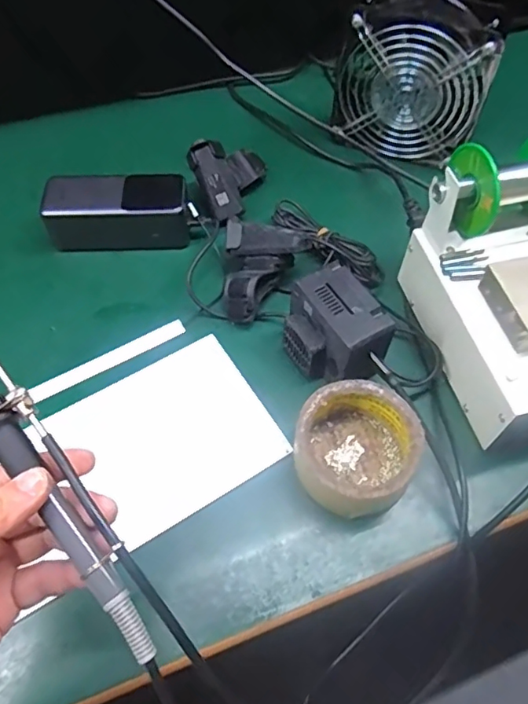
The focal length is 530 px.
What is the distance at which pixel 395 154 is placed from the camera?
0.570 m

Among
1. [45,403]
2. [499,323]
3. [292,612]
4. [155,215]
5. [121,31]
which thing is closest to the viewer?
[292,612]

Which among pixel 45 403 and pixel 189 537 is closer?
pixel 189 537

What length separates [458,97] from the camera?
1.707ft

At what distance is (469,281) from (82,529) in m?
0.327

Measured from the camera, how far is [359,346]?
390mm

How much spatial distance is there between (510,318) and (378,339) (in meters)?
0.100

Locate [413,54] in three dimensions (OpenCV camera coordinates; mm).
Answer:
(145, -288, 513)

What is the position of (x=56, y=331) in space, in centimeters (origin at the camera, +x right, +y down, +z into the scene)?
(-18.3, -1.8, 47.5)

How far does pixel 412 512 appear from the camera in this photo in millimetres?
397

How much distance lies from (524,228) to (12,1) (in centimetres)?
112.9

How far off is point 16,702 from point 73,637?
0.045 meters

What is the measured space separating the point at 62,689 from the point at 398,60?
1.923ft

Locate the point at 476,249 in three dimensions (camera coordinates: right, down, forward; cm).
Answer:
(17.5, -8.4, 43.5)

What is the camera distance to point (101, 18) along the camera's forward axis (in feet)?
3.978

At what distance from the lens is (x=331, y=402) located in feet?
1.340

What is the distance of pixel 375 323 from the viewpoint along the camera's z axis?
0.399 m

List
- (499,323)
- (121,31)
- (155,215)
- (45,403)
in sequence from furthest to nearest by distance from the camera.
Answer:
(121,31)
(155,215)
(45,403)
(499,323)

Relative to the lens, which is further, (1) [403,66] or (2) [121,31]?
(2) [121,31]

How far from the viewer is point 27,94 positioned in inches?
49.07

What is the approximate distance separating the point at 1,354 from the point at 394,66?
45.9 centimetres

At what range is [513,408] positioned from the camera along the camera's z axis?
362 millimetres

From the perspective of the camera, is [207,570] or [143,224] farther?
[143,224]
